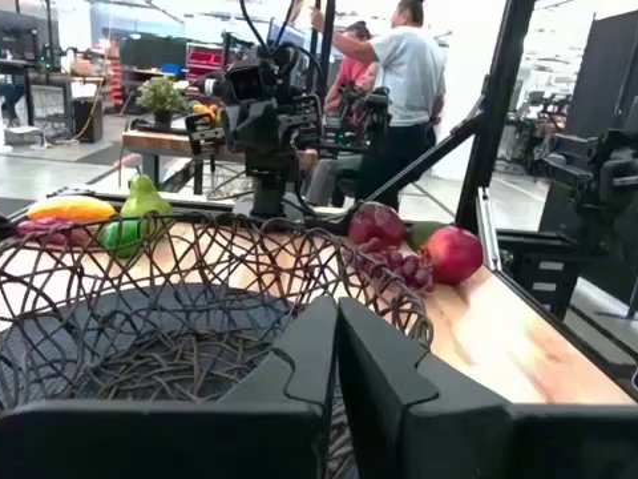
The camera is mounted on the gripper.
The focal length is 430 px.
Q1. Distance of the point at [274, 389] from the lens? Use inches.
A1. 2.4 inches

Q2. Report the point-to-point distance between the point at [492, 353] and the point at [274, 389]. Use inches.
A2. 17.6 inches

Q3. distance camera the point at [394, 351]
Use inches.
A3. 2.9 inches

Q4. If I'm looking through this camera, how far away is the point at [492, 353]? Use inches.
A4. 18.0 inches

Q5. How far away from the viewer does the point at [384, 422] sit? Use inches.
A5. 2.7 inches

